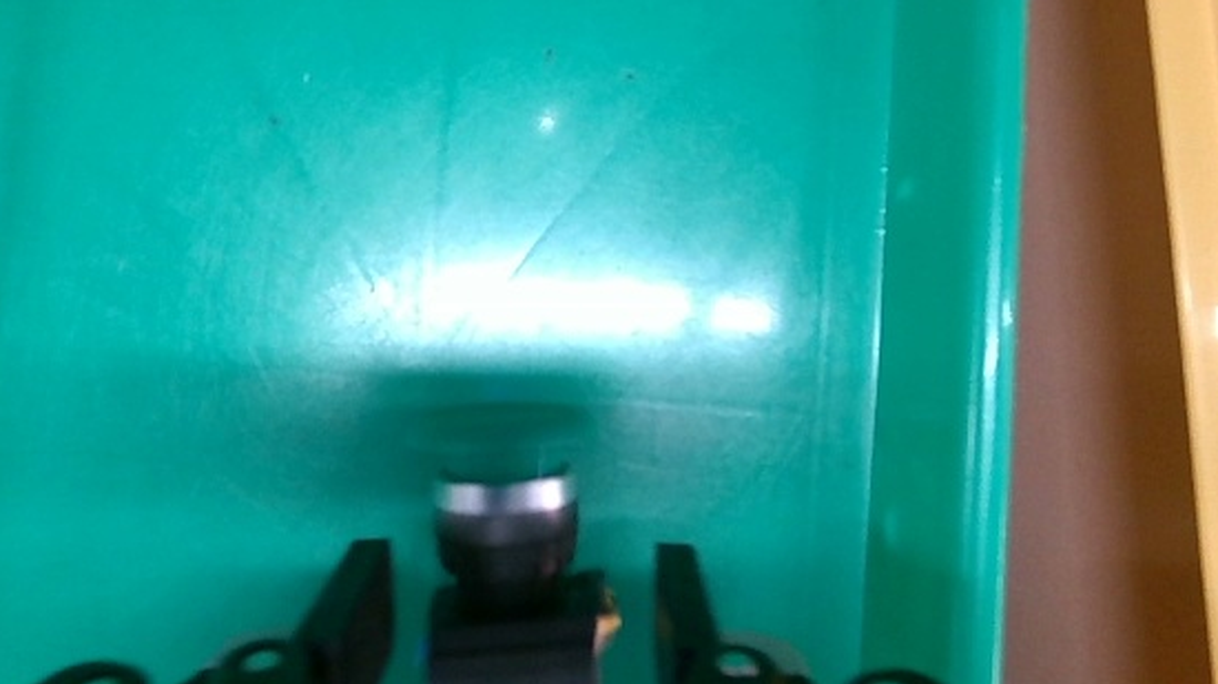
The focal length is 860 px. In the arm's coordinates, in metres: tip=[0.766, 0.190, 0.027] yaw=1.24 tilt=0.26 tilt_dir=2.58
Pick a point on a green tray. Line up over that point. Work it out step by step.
Green tray: at (328, 94)
Going straight down, the gripper lands at: (527, 591)
Error right in the image ≈ -0.045 m
Error up in the image ≈ 0.107 m
Image right, in the arm's axes = (cos(yaw), sin(yaw)) = (cos(1.24), sin(1.24)) = (0.325, 0.946)
Image up, in the arm's axes = (-sin(yaw), cos(yaw)) = (-0.946, 0.325)
Move = error right × image right + error up × image up = -0.045 × (0.325, 0.946) + 0.107 × (-0.946, 0.325) = (-0.116, -0.008) m
Goal = tip + move = (0.766, 0.190) + (-0.116, -0.008) = (0.650, 0.182) m
Length of the move = √((-0.116)² + (-0.008)²) = 0.116 m
Lined up before moving (within 0.02 m)? 0.116 ≥ 0.02, so no
